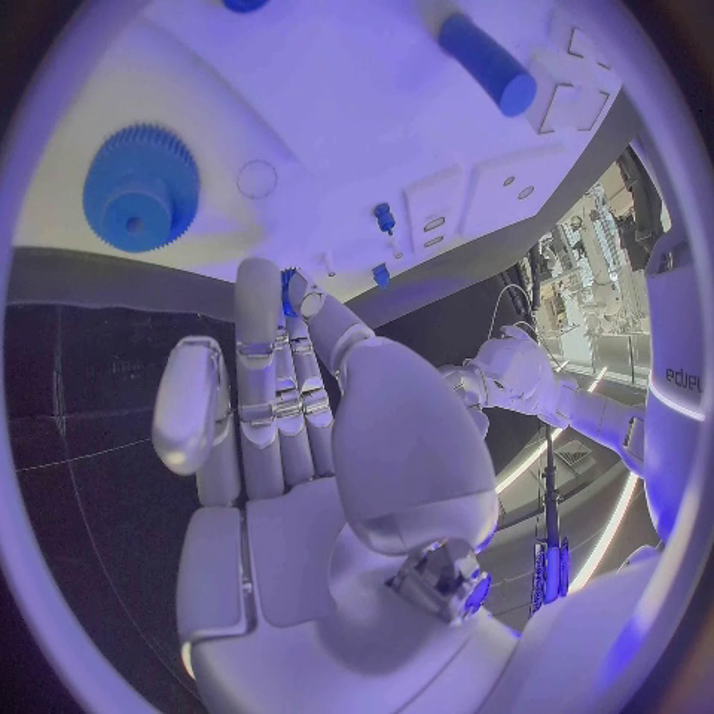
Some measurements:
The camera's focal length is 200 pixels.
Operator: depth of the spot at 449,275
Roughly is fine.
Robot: Its depth is about 0.41m.
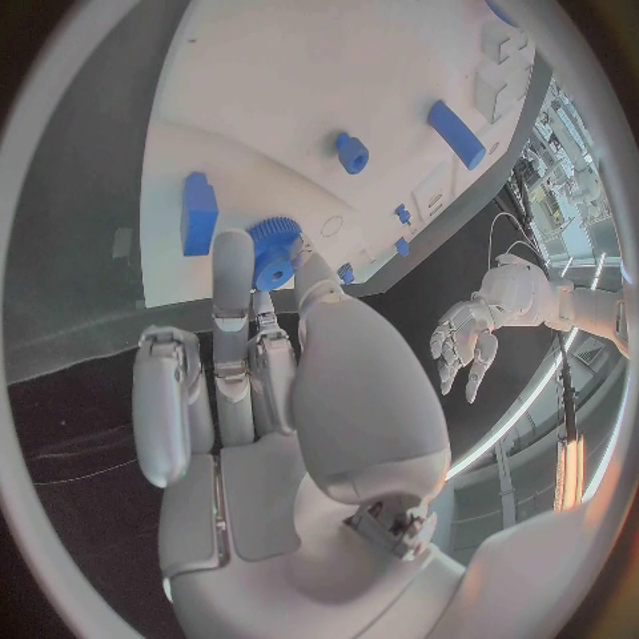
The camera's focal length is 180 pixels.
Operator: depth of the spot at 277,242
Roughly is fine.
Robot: Its depth is about 0.12m.
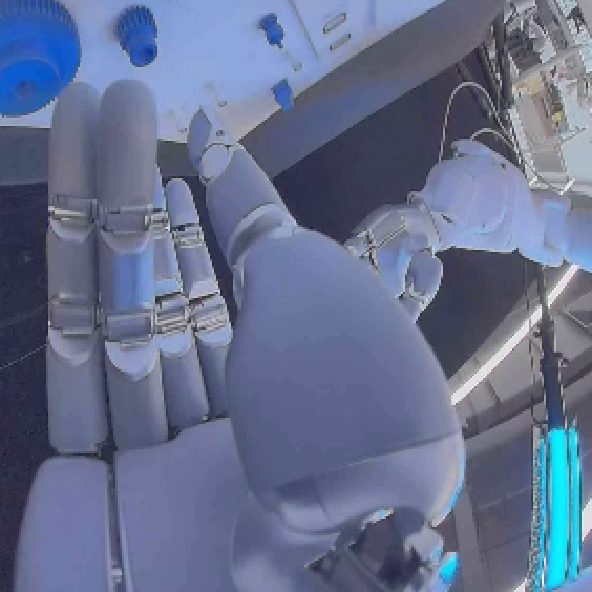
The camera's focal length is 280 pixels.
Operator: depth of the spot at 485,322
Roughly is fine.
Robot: Its depth is about 1.25m.
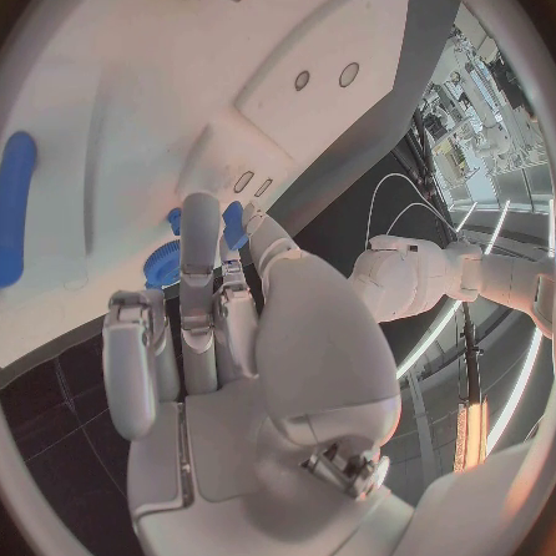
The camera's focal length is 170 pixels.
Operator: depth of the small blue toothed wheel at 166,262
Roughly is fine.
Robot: Its depth is about 0.15m.
